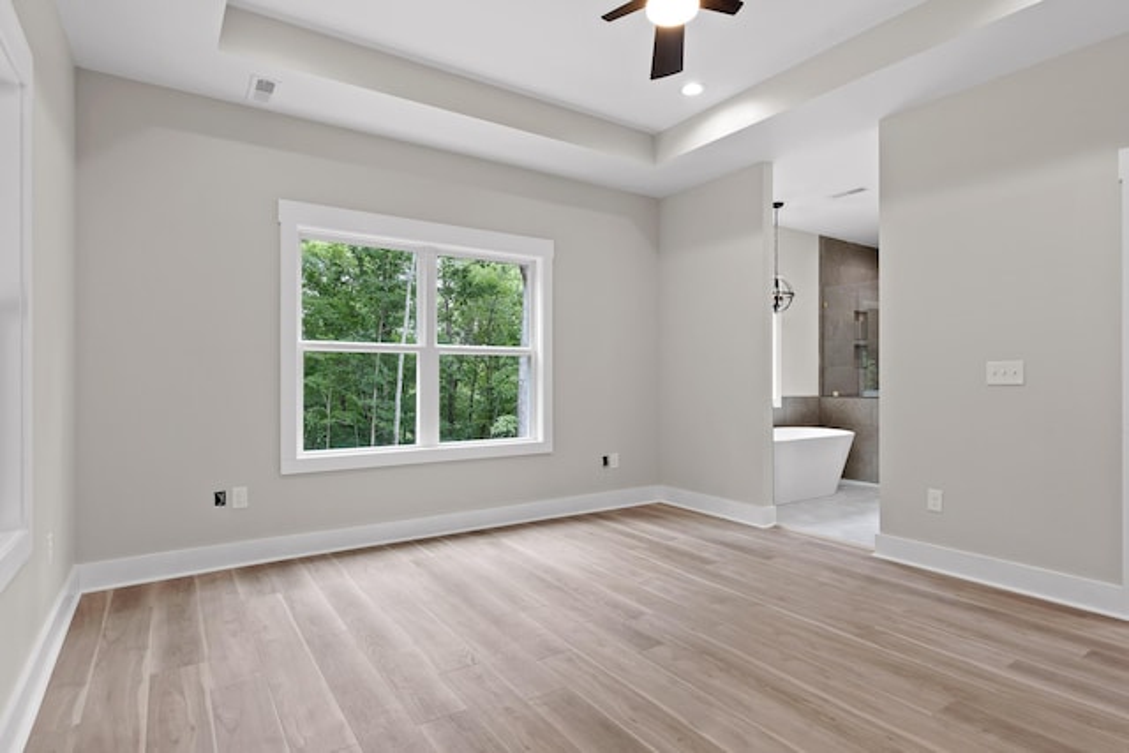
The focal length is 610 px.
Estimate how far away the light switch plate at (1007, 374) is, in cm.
323.0
